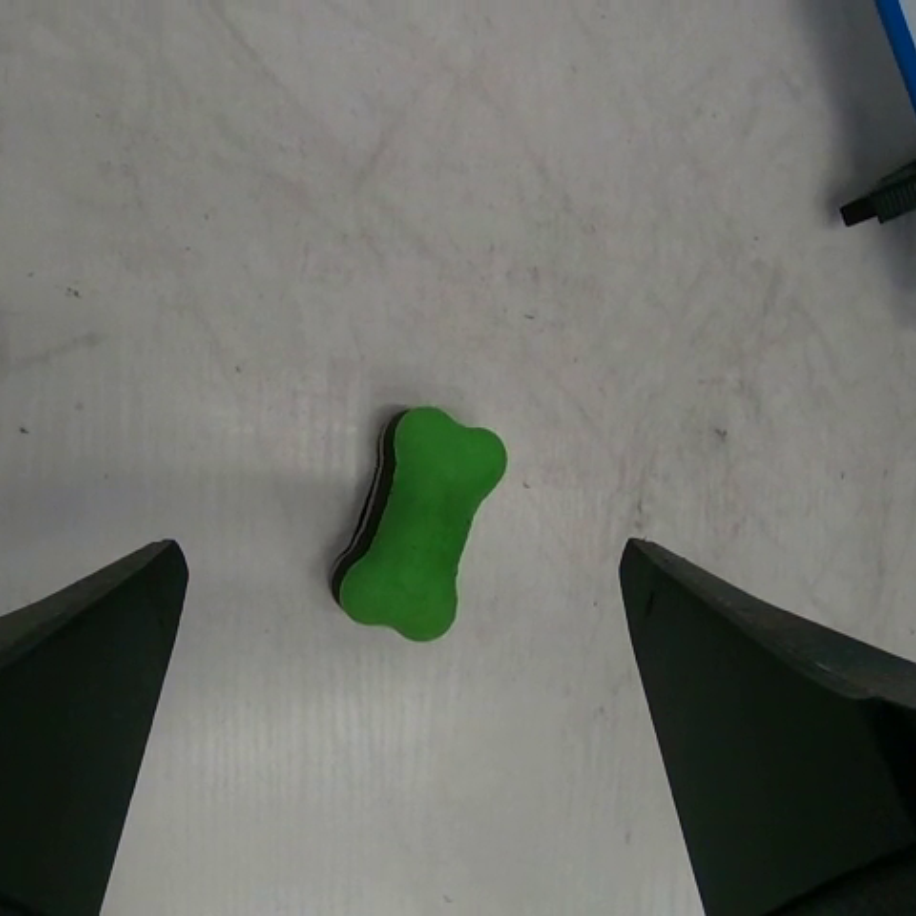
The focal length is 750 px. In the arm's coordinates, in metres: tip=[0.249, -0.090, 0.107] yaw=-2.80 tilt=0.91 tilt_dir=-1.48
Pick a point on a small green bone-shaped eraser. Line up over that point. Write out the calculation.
Small green bone-shaped eraser: pixel (439, 466)
Going straight down, the gripper lands at: (311, 516)
Gap right in the image: about 0.039 m
Gap up in the image: about 0.016 m
Image right, in the arm's axes = (cos(yaw), sin(yaw)) = (cos(-2.80), sin(-2.80)) = (-0.942, -0.335)
Image up, in the arm's axes = (-sin(yaw), cos(yaw)) = (0.335, -0.942)
Move = gap right * image right + gap up * image up = 0.039 * (-0.942, -0.335) + 0.016 * (0.335, -0.942) = (-0.031, -0.028) m
Goal = tip + move = (0.249, -0.090) + (-0.031, -0.028) = (0.218, -0.118) m
Length of the move = sqrt((-0.031)^2 + (-0.028)^2) = 0.042 m
Lined up already (within 0.02 m)? 0.042 >= 0.02, so no
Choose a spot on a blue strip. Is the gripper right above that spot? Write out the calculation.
Blue strip: pixel (907, 48)
Going straight down, the gripper lands at: (311, 516)
Gap right in the image: about 0.212 m
Gap up in the image: about 0.168 m
Image right, in the arm's axes = (cos(yaw), sin(yaw)) = (cos(-2.80), sin(-2.80)) = (-0.942, -0.335)
Image up, in the arm's axes = (-sin(yaw), cos(yaw)) = (0.335, -0.942)
Move = gap right * image right + gap up * image up = 0.212 * (-0.942, -0.335) + 0.168 * (0.335, -0.942) = (-0.143, -0.229) m
Goal = tip + move = (0.249, -0.090) + (-0.143, -0.229) = (0.106, -0.319) m
Length of the move = sqrt((-0.143)^2 + (-0.229)^2) = 0.270 m
Lined up (within 0.02 m)? 0.270 >= 0.02, so no
